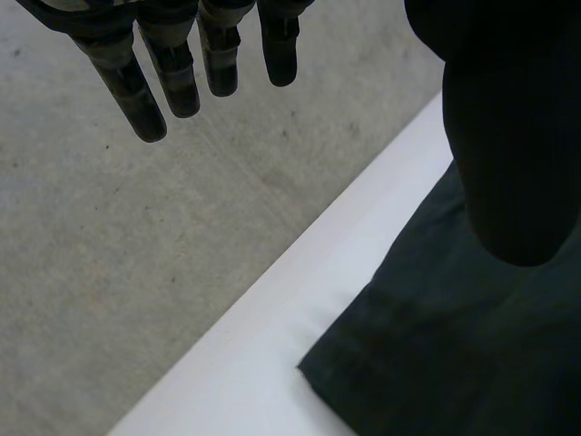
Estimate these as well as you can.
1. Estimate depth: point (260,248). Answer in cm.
Around 61.9 centimetres.
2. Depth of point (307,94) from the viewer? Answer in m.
Roughly 0.647 metres from the viewpoint.
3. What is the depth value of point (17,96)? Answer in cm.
It's about 50.1 centimetres away.
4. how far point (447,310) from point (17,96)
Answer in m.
I'd say 0.607 metres.
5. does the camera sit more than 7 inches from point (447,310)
Yes.
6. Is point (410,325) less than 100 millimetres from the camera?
No.
